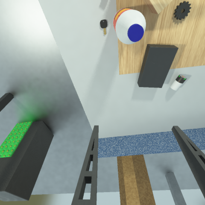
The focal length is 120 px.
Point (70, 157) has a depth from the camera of 90.7 inches.
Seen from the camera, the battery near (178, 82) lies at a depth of 19.7 inches.
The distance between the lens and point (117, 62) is 18.9 inches.
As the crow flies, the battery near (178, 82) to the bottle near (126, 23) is 14.8 inches.
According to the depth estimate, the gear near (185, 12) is 14.4 inches from the camera.
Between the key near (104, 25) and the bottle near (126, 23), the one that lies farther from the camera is the key.
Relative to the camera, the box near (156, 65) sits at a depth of 17.5 inches.
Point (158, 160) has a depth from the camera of 92.0 inches.
